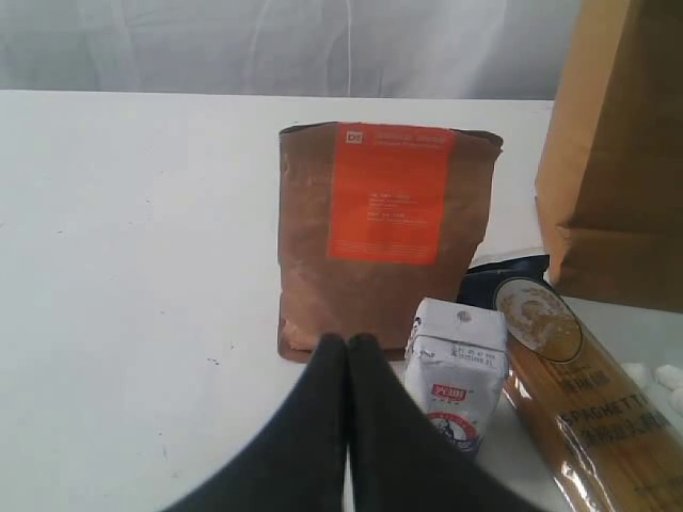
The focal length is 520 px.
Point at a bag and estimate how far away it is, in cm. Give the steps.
Position in the image: (385, 202)
Edges: (278, 240), (477, 245)
Span in the image = sqrt((477 - 278)^2 + (245 - 240)^2) = 199 px
Real span ≈ 11.9 cm
Depth = focal length * real span / span in the image = 520 * 11.9 / 199 = 31.1 cm
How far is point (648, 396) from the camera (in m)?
0.356
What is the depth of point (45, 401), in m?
0.333
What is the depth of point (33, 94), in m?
0.698
